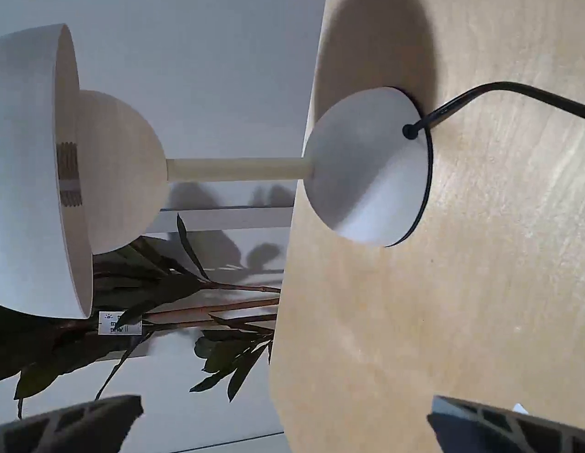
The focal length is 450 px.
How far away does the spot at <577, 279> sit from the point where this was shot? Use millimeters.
196 mm

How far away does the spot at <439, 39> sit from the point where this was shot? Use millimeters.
282 mm

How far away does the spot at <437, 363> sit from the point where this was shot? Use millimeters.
293 mm

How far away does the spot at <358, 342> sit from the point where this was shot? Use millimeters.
395 mm

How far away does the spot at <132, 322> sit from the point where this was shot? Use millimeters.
1322 mm

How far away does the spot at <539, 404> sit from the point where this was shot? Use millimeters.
214 mm

